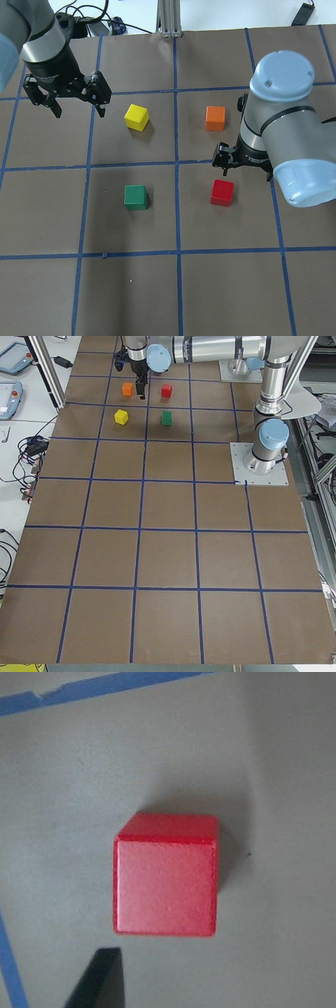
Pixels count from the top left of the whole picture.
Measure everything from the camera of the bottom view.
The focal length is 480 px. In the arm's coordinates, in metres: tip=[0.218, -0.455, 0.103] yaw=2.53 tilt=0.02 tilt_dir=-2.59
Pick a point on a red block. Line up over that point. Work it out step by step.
Red block: pixel (167, 881)
Going straight down, the gripper lands at: (248, 865)
Gap right in the image: about -0.041 m
Gap up in the image: about 0.006 m (measured in the arm's xy plane; from this camera angle, the point appears below the landing spot)
Image right, in the arm's axes = (cos(yaw), sin(yaw)) = (cos(2.53), sin(2.53)) = (-0.819, 0.574)
Image up, in the arm's axes = (-sin(yaw), cos(yaw)) = (-0.574, -0.819)
Move = gap right * image right + gap up * image up = -0.041 * (-0.819, 0.574) + 0.006 * (-0.574, -0.819) = (0.030, -0.028) m
New position = tip + move = (0.218, -0.455) + (0.030, -0.028) = (0.248, -0.483) m
Length of the move = sqrt(0.030^2 + (-0.028)^2) = 0.041 m
Already lined up (within 0.02 m)? 0.041 >= 0.02, so no
